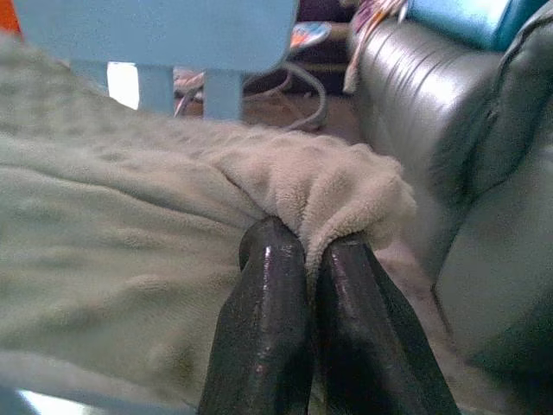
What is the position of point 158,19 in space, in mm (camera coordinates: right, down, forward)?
(-142, -220, 417)

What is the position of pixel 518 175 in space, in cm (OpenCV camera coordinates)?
(29.8, -3.4, 43.1)

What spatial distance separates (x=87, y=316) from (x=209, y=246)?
0.120 ft

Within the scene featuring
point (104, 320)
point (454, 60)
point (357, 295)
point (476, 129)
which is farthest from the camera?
point (454, 60)

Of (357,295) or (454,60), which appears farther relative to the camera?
(454,60)

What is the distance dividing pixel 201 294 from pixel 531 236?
0.447 m

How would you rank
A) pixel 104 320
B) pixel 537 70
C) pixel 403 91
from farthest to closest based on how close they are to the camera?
pixel 403 91
pixel 537 70
pixel 104 320

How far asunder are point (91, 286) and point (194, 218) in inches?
1.34

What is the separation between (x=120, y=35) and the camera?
434mm

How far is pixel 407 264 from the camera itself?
2.599 feet

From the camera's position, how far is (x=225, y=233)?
0.355 ft

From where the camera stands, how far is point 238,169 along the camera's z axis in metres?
0.108

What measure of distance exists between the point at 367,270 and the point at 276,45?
39.8 centimetres

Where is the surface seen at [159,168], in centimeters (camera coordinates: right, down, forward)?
(-3.9, -1.2, 11.7)

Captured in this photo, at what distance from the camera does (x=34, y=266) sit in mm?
98

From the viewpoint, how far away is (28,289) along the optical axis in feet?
0.308

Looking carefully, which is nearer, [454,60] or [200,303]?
[200,303]

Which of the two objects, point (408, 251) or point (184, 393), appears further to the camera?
point (408, 251)

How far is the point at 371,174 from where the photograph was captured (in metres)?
0.093

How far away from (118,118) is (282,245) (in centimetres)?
15.7

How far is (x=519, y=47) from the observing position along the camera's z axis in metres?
0.395

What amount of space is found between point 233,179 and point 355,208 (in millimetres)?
44

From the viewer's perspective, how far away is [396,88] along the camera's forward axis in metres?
0.767
